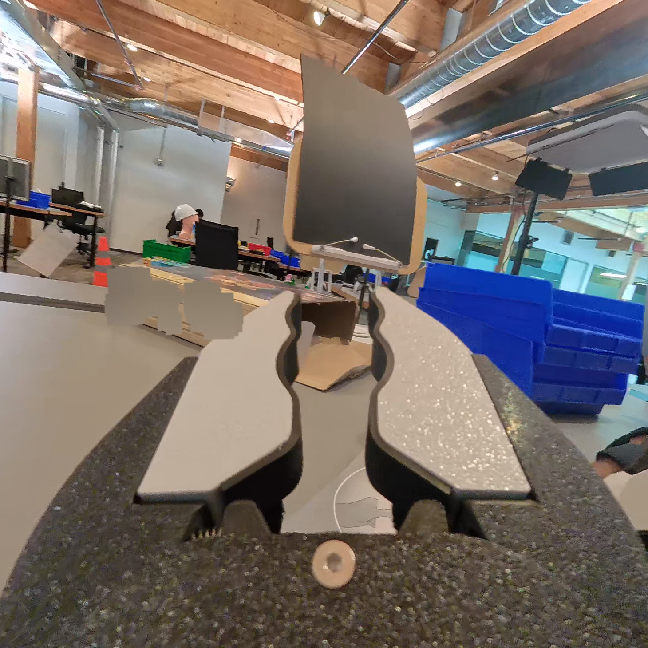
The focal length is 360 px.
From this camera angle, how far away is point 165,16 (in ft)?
14.759

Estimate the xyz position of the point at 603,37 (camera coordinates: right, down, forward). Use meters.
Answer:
(1.871, -1.910, 2.294)

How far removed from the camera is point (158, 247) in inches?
80.64

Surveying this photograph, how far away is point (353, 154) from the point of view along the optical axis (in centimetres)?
76.6

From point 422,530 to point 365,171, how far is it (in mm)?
811

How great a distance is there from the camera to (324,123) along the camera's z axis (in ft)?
2.440

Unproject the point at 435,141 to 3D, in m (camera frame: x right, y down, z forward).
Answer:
(1.382, -2.248, 4.333)

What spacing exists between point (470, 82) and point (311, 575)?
14.186 feet

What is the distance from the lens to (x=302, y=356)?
18.02 inches

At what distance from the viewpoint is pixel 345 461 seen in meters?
0.286

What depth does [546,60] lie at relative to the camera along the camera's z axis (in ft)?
8.920

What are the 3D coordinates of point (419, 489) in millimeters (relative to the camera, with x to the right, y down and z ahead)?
(18, 31, 67)

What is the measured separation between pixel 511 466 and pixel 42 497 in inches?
9.32

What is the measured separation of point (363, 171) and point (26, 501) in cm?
75.9

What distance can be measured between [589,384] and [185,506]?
58.8 cm

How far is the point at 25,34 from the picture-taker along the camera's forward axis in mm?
4201

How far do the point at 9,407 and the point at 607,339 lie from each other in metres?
0.648

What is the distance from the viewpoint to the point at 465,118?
372.5cm
